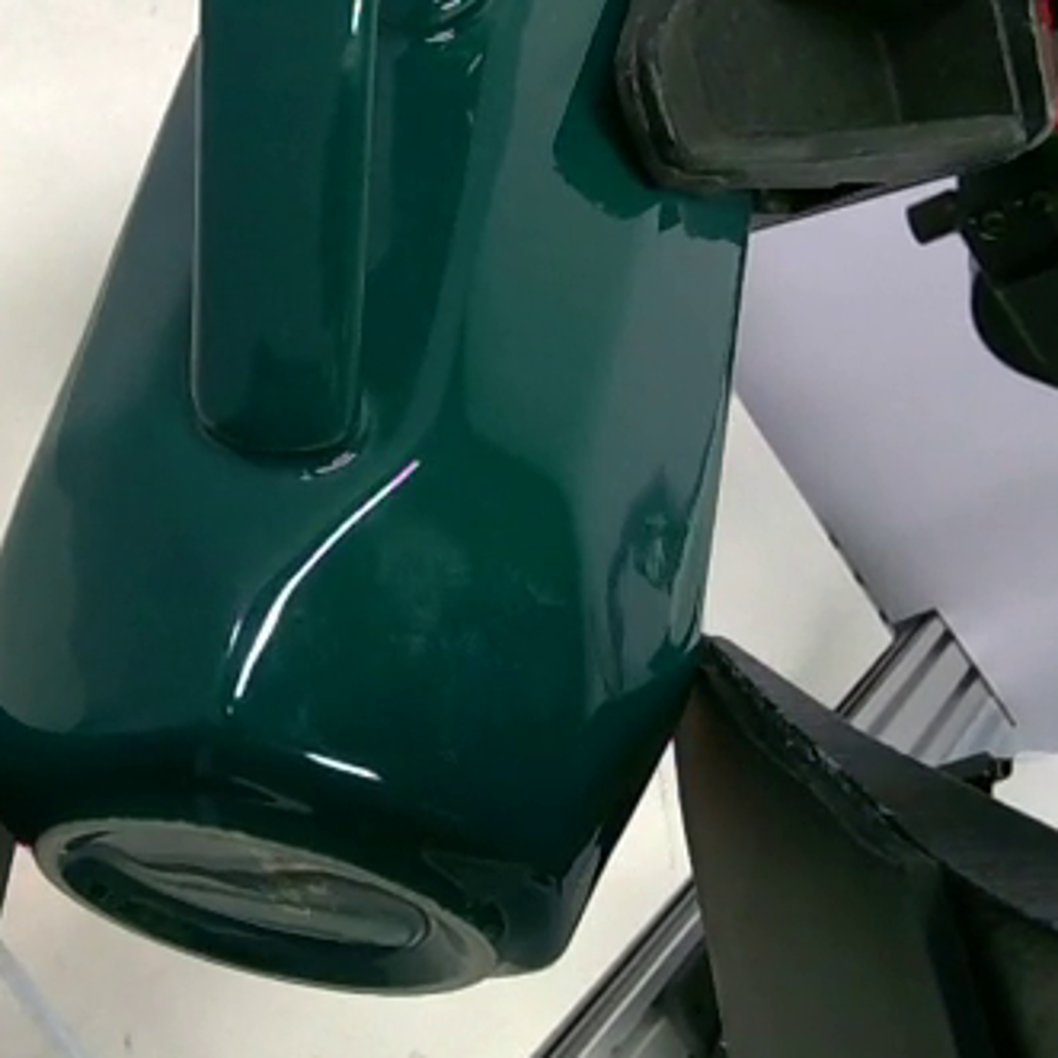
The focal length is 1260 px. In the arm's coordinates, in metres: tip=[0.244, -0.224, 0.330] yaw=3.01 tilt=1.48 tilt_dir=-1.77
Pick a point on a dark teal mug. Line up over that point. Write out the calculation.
Dark teal mug: at (340, 640)
Where the gripper would land: (361, 655)
Offset right in the image: about -0.023 m
Offset up in the image: about -0.018 m
Image right, in the arm's axes = (cos(yaw), sin(yaw)) = (cos(3.01), sin(3.01)) = (-0.991, 0.131)
Image up, in the arm's axes = (-sin(yaw), cos(yaw)) = (-0.131, -0.991)
Move = offset right * image right + offset up * image up = -0.023 * (-0.991, 0.131) + (-0.018) * (-0.131, -0.991) = (0.025, 0.015) m
New position = tip + move = (0.244, -0.224) + (0.025, 0.015) = (0.269, -0.209) m
Distance to move = sqrt(0.025^2 + 0.015^2) = 0.029 m
Lined up to begin with (within 0.02 m)? 0.029 >= 0.02, so no
